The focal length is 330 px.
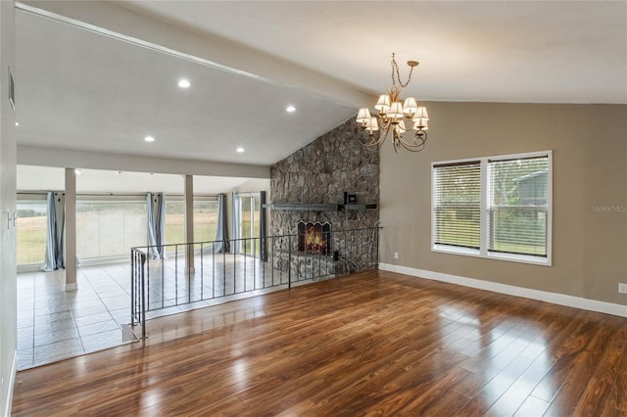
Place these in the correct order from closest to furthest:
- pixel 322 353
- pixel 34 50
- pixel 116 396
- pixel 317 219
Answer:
pixel 116 396, pixel 322 353, pixel 34 50, pixel 317 219

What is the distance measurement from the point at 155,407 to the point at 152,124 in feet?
16.4

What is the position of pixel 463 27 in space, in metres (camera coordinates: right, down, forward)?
(1.13, -1.35, 2.48)

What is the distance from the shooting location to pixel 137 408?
221cm

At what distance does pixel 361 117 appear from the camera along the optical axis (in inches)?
149

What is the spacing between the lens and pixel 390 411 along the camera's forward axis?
219 cm

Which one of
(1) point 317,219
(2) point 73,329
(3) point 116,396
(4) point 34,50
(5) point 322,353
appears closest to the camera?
(3) point 116,396

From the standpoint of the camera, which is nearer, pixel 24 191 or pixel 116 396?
pixel 116 396

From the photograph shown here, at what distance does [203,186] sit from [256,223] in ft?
7.14

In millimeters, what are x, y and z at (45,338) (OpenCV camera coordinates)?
(-3387, 1641, 4184)

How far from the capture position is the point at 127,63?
164 inches

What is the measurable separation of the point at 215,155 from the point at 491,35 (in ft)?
22.0

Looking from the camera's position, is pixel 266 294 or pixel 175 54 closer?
pixel 175 54

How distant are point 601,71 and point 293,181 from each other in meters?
6.76

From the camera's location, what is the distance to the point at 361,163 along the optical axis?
277 inches

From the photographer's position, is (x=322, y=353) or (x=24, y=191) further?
(x=24, y=191)

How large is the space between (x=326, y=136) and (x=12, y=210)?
6164mm

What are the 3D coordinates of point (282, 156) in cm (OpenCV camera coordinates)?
(-83, -141, 892)

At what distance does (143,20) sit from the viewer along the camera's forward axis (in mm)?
3406

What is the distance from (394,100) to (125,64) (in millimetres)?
3355

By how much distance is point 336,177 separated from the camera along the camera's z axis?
765cm

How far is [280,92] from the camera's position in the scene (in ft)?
18.3

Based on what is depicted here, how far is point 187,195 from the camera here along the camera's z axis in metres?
8.38
